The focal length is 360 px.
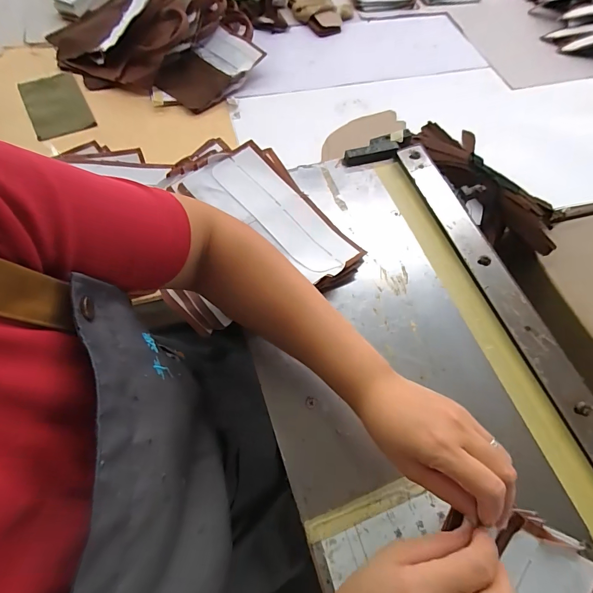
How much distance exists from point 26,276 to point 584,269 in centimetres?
78.9

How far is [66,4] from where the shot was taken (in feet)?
2.739

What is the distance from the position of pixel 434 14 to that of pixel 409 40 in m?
0.159

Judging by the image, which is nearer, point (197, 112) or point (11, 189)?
point (11, 189)

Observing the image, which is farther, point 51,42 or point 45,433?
point 51,42

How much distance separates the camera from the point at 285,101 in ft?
2.699

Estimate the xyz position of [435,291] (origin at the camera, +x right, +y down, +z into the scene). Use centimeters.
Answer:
(16.8, -0.7, 43.3)

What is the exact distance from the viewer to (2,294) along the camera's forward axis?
0.585 feet

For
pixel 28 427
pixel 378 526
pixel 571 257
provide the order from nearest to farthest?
pixel 28 427 → pixel 378 526 → pixel 571 257

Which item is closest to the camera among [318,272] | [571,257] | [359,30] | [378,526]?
[378,526]

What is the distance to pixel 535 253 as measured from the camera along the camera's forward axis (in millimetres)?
607

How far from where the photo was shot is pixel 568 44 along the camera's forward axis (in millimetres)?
923

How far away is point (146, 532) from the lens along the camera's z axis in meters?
0.213

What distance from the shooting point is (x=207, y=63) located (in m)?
0.808

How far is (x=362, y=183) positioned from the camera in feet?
1.653

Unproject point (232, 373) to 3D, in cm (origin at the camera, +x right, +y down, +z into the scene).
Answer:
(-9.6, 11.6, 54.0)

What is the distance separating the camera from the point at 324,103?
82.1 cm

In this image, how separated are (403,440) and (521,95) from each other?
98.2cm

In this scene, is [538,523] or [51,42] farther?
[51,42]

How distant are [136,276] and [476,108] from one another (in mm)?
940

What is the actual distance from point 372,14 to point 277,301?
1.091 meters

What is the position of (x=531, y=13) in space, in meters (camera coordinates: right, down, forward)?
(0.652, -0.785, 0.991)

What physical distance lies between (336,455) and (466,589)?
0.157 m
